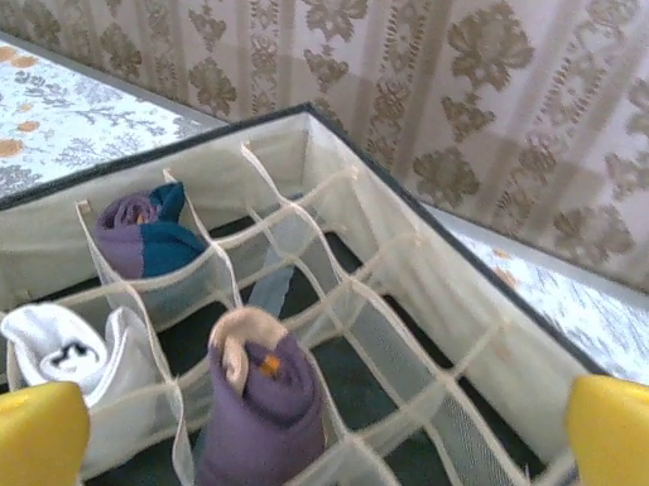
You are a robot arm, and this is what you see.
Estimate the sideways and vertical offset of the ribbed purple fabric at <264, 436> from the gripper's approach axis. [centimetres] Shift 2.7 centimetres left and 12.5 centimetres down.
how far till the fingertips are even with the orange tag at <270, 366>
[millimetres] About 142 millimetres.
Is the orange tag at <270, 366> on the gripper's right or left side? Going by the photo, left.
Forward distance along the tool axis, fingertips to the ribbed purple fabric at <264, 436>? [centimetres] About 10.0 centimetres.
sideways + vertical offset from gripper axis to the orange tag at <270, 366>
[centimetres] It's 2.8 centimetres left and 11.9 centimetres down in the gripper's frame.
